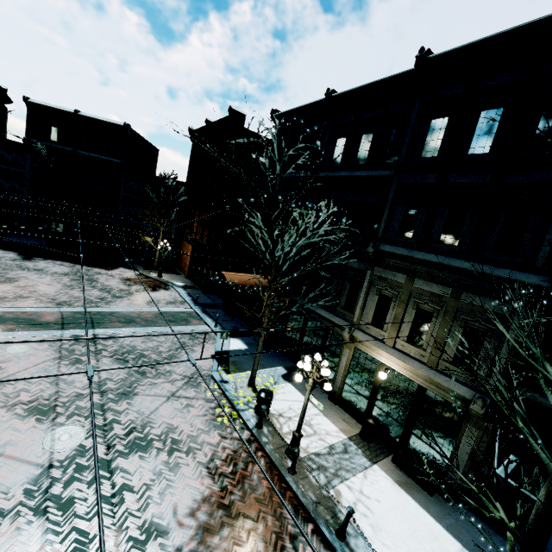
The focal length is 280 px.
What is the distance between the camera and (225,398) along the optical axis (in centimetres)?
1148

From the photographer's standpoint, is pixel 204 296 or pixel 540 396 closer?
pixel 540 396

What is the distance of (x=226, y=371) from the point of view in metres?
13.3

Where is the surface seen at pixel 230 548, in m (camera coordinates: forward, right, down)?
(6.36, -1.04, 6.27)

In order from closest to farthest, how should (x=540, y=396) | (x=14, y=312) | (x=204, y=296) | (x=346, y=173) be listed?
1. (x=540, y=396)
2. (x=346, y=173)
3. (x=14, y=312)
4. (x=204, y=296)

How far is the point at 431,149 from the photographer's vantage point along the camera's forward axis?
10.2 meters

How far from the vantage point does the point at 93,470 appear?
7391mm

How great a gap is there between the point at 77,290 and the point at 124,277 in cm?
555

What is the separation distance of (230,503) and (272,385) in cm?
582

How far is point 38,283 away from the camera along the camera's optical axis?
19031mm

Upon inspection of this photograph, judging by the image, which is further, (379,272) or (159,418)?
(379,272)

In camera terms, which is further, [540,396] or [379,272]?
[379,272]

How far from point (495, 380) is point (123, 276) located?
87.7ft

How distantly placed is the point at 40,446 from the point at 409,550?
33.6ft

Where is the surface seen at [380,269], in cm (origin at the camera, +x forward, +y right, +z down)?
(1130, 429, -26)

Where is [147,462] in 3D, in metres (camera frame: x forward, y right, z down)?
(7.95, -3.71, 5.38)

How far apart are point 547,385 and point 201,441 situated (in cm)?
1035

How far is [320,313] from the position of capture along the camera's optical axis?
13.8m

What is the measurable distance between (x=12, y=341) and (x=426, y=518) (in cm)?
1086

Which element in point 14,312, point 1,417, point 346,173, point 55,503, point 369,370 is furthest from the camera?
point 14,312

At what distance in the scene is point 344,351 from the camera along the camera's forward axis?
12.4 m

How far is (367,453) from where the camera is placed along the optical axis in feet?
33.0

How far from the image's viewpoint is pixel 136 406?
32.7 feet
